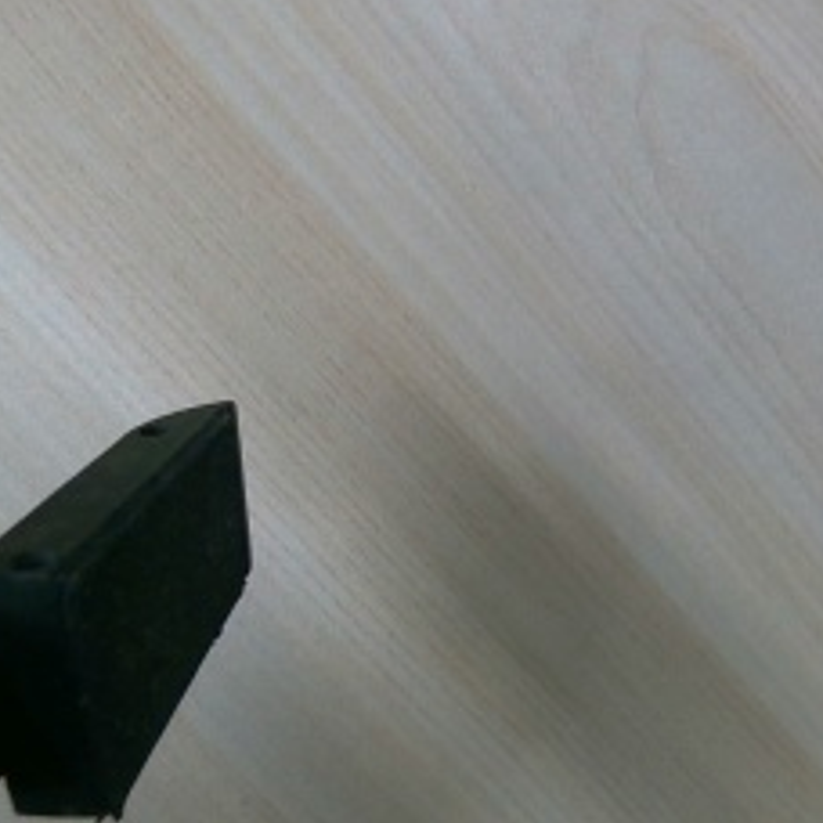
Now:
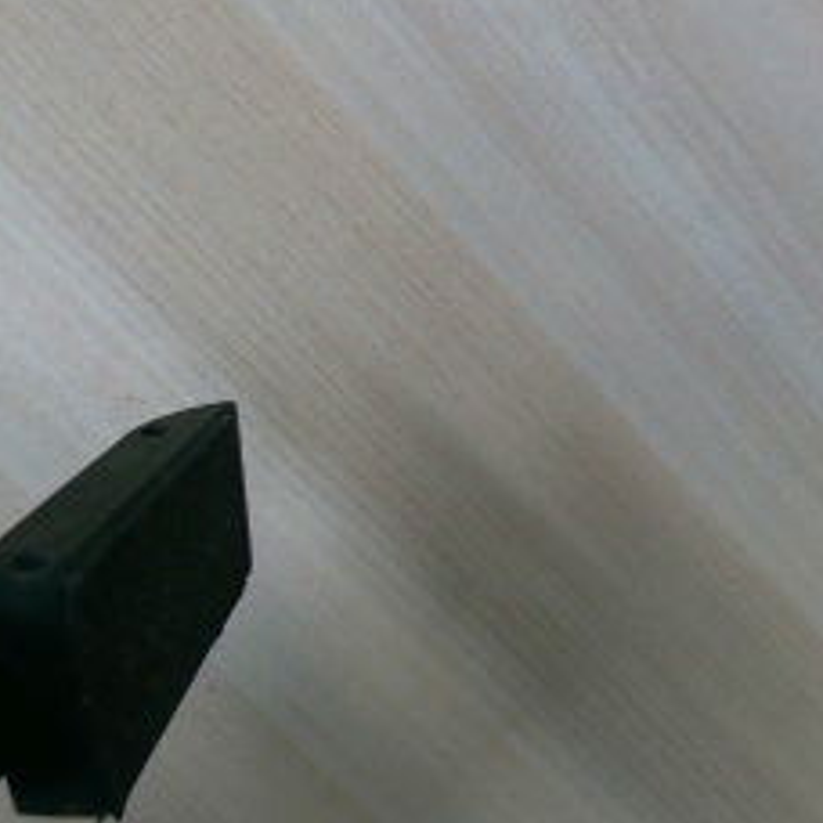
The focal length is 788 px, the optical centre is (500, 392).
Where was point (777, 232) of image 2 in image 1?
[779, 387]
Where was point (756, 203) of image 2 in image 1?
[760, 361]
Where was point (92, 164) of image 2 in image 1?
[164, 321]
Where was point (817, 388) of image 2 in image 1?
[816, 529]
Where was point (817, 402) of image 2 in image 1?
[817, 542]
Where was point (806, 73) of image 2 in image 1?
[805, 246]
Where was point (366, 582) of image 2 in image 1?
[395, 706]
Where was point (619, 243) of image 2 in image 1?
[634, 396]
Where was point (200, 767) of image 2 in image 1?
out of view
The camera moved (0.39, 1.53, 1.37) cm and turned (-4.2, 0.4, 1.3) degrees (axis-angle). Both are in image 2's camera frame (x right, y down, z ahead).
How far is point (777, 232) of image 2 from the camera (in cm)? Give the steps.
Same point in image 1: (779, 387)
Lens distortion: small
With the camera's turn undone = (779, 387) rotated by (4.2, -0.4, -1.3) degrees = (773, 323)
Parallax in y = 323 − 232 = 91 px
Pixels from centre = 323 − 392 = -69 px
Depth = (focal length × move down − pixels from centre × move ahead) / parallax = (788 × 1.53 − (-69) × 1.37) / 91 = (1205.64 − (-94.53)) / 91 = 1300.17 / 91 = 14.3 cm
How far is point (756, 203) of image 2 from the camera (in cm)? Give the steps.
Same point in image 1: (760, 361)
Lens distortion: small
With the camera's turn undone = (760, 361) rotated by (4.2, -0.4, -1.3) degrees = (754, 297)
Parallax in y = 297 − 203 = 94 px
Pixels from centre = 297 − 392 = -95 px
Depth = (focal length × move down − pixels from centre × move ahead) / parallax = (788 × 1.53 − (-95) × 1.37) / 94 = (1205.64 − (-130.15)) / 94 = 1335.79 / 94 = 14.2 cm
